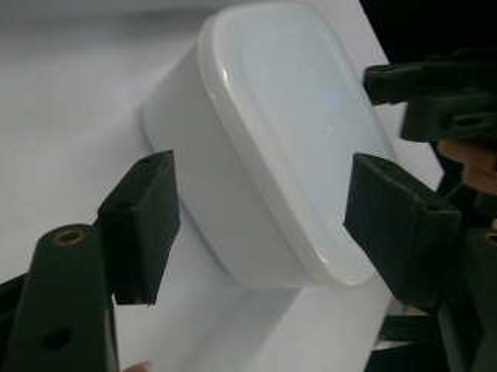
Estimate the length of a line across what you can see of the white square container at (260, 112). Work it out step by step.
True size ≈ 12.0 cm
Opposite edges: (208, 20), (343, 289)
Size in the image = √((343 - 208)² + (289 - 20)²) = 301 px
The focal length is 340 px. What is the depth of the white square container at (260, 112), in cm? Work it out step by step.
Distance from the camera = focal length · true size / size in the image = 340 · 12.0 / 301 = 13.6 cm
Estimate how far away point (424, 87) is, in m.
0.22
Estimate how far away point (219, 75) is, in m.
0.12
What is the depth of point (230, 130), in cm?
12.8
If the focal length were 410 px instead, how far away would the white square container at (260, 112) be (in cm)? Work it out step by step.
Distance from the camera = focal length · true size / size in the image = 410 · 12.0 / 301 = 16.3 cm
